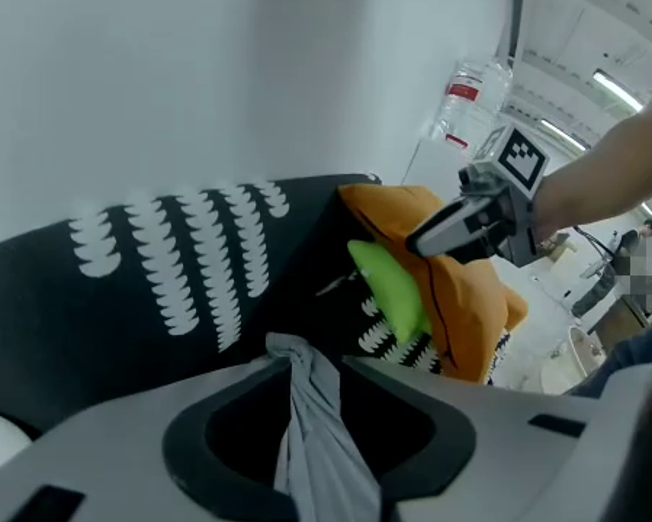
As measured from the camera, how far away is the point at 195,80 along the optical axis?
0.188 metres

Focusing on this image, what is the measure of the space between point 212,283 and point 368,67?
0.544m

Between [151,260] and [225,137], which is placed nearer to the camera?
[151,260]

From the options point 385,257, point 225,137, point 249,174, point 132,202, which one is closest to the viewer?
point 132,202

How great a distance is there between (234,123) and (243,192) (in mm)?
104

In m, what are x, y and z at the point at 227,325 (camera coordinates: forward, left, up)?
(0.337, 0.162, -0.109)

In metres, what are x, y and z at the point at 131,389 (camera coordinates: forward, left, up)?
(0.222, 0.273, -0.189)

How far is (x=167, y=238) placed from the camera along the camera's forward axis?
226mm

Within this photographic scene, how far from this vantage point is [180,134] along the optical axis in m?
0.217

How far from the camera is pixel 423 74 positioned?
0.588 metres

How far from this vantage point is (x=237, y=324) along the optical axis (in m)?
0.359

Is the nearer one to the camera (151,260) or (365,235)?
(151,260)

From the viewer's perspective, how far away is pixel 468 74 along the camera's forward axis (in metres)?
0.756

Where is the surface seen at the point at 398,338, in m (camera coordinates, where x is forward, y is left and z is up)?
(0.479, -0.166, -0.177)

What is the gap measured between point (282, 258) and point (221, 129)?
23.8cm

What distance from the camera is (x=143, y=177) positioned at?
208mm

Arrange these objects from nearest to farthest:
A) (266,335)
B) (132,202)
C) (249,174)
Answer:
(132,202) → (249,174) → (266,335)

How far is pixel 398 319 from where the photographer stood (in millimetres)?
488

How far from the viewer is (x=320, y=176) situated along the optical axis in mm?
486

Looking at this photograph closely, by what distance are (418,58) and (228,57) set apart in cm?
64.5

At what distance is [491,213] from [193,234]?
0.355 meters

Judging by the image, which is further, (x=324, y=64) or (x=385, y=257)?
(x=385, y=257)

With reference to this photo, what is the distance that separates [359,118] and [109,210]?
53.6 centimetres
